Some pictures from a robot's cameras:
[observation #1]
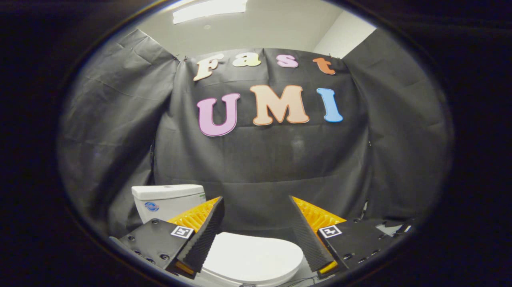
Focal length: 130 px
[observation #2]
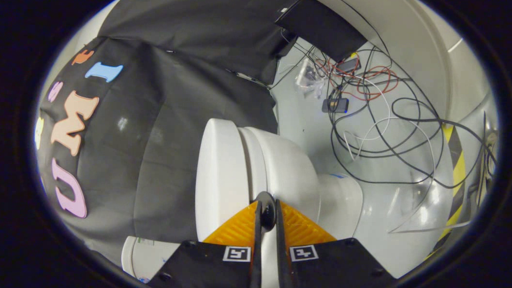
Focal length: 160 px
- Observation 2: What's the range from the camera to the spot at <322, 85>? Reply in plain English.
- The spot at <322, 85> appears at a camera distance of 63.1cm.
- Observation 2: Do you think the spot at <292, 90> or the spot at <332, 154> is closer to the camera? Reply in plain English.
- Out of the spot at <292, 90> and the spot at <332, 154>, closest to the camera is the spot at <332, 154>.
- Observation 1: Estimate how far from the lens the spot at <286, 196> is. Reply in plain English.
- The spot at <286, 196> lies at roughly 72.1cm from the camera.
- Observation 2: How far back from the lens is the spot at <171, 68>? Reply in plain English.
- The picture puts the spot at <171, 68> at a depth of 78.8cm.
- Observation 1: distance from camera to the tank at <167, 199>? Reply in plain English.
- Measured from the camera, the tank at <167, 199> is 38.9cm away.
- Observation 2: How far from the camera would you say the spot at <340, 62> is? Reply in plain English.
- The range from the camera to the spot at <340, 62> is 51.3cm.
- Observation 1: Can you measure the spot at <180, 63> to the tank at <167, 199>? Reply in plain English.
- Taking depth into account, the spot at <180, 63> and the tank at <167, 199> are 135.1cm apart.
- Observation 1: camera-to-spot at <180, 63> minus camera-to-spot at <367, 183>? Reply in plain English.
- Relative to the spot at <367, 183>, the spot at <180, 63> is further back by 16.2cm.
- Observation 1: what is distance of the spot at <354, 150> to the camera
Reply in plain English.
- The estimated depth of the spot at <354, 150> from the camera is 74.0cm.
